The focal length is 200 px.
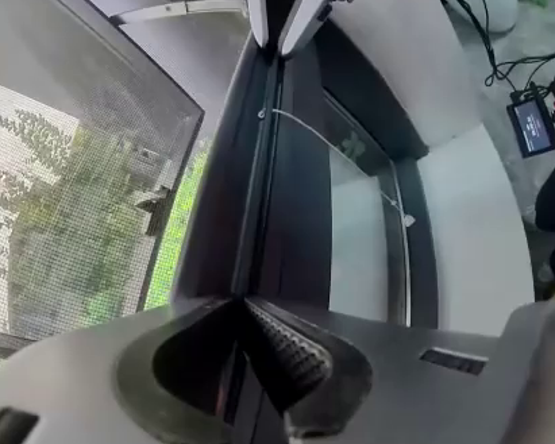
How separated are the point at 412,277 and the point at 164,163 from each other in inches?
30.54

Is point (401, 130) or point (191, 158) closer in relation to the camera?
point (191, 158)

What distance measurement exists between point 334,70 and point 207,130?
15.24 inches

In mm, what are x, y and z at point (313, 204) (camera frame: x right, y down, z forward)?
(30, -14, 168)

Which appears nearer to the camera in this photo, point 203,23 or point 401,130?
point 203,23

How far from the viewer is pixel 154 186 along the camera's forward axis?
40.6 cm

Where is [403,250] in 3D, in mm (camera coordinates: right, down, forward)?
(412, 100, 643)

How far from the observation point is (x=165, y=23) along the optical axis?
0.286m

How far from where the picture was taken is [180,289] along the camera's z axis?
107 millimetres

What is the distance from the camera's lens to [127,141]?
35.4 centimetres

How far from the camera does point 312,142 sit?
0.192 metres

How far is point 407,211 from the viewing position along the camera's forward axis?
0.673 meters

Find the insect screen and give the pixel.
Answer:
(16, 159)

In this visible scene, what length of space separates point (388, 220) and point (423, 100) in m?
0.407

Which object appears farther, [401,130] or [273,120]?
[401,130]

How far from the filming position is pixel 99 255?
30.5cm

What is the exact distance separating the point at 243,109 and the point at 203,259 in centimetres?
11.4

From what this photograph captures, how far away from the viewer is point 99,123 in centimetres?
29.8
